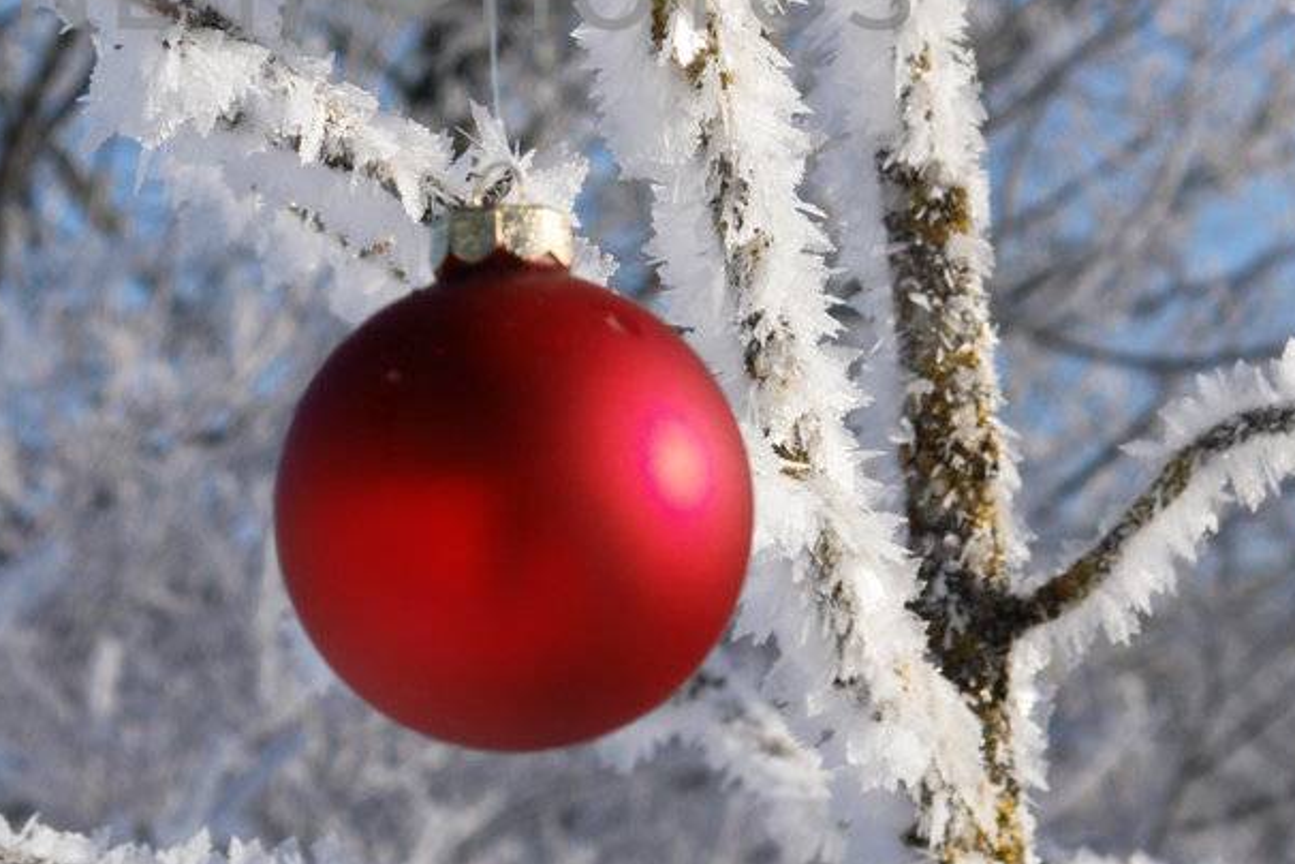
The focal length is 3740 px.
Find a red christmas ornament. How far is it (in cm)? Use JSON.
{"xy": [516, 503], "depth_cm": 45.5}
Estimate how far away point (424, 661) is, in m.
0.467
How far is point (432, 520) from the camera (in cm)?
46.1
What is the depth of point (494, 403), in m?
0.458
